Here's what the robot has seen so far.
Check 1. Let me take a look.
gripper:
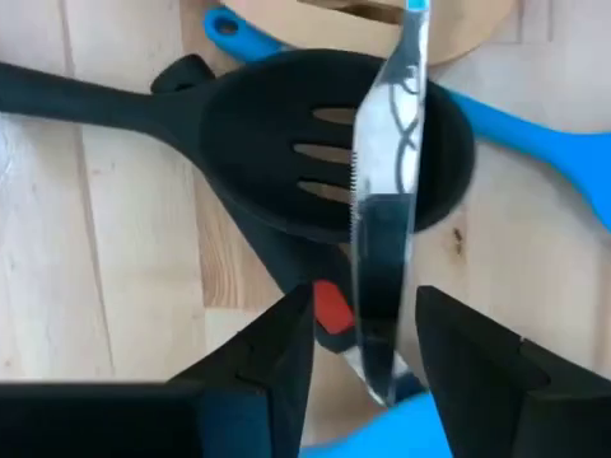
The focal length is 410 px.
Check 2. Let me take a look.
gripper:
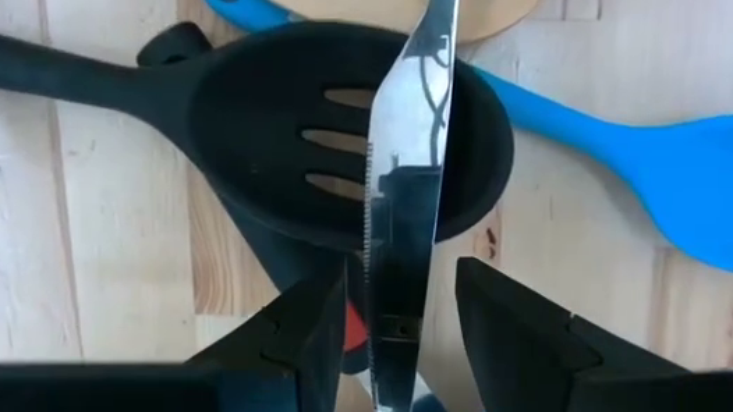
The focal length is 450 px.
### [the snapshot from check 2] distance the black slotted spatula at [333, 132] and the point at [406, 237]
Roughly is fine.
4 cm

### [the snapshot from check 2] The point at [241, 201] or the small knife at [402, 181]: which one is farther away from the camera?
The point at [241, 201]

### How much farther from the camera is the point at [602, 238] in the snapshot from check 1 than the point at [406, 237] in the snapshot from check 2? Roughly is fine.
5 cm

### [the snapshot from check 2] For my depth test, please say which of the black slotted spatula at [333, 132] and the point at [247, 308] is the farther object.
The point at [247, 308]

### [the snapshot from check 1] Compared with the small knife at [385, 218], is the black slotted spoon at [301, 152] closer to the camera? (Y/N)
N

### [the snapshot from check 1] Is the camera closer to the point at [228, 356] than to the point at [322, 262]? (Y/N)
Y

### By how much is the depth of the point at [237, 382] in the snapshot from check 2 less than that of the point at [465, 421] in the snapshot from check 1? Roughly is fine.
3 cm

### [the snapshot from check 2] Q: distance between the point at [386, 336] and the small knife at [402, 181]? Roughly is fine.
4 cm

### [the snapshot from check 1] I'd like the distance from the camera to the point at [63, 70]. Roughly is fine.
16 cm

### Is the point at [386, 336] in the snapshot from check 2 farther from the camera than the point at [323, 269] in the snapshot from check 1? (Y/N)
N

